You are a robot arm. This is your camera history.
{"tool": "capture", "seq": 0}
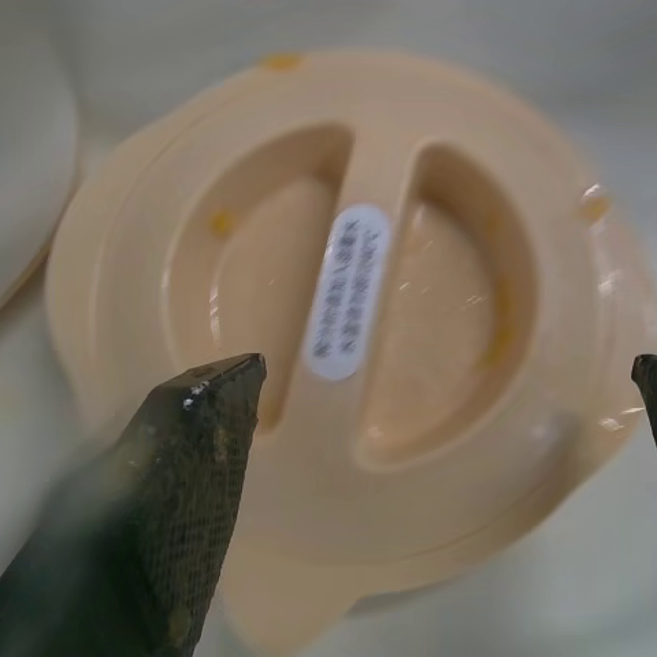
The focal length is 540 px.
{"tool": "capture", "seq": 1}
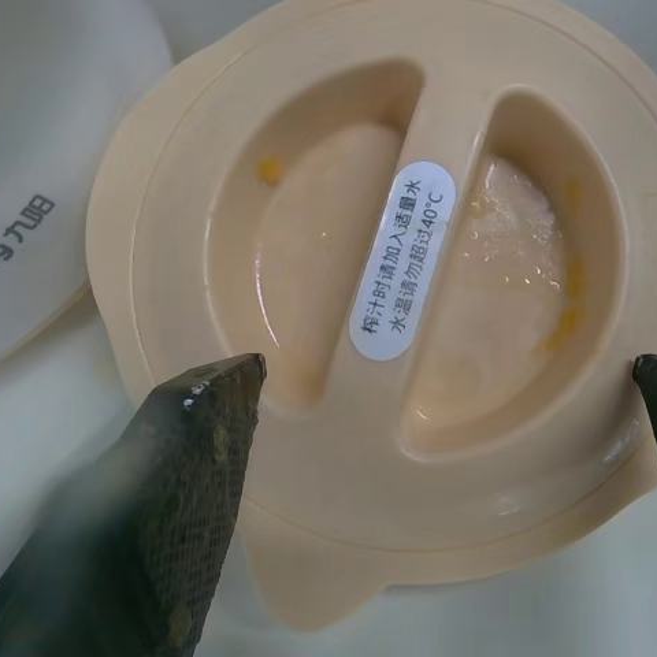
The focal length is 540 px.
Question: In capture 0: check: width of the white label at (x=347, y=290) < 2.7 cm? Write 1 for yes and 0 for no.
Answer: 1

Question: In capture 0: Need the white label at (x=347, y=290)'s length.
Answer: 4.0 cm

